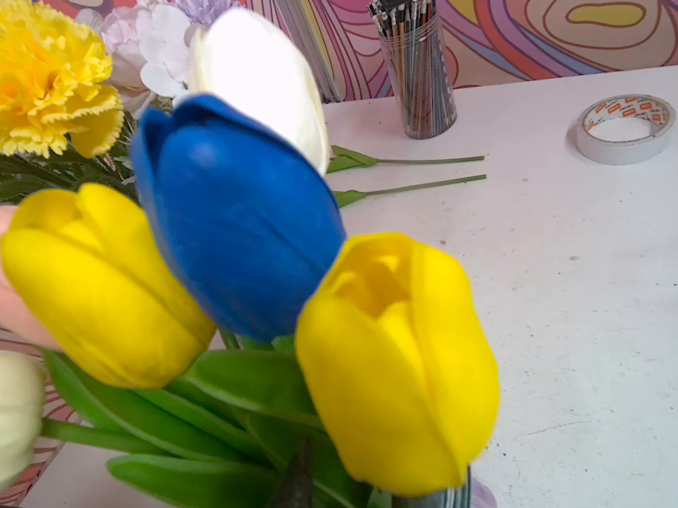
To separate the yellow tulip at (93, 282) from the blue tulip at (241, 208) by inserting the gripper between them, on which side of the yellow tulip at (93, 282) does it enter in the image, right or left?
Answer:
Right.
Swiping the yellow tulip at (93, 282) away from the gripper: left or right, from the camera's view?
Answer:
Left.
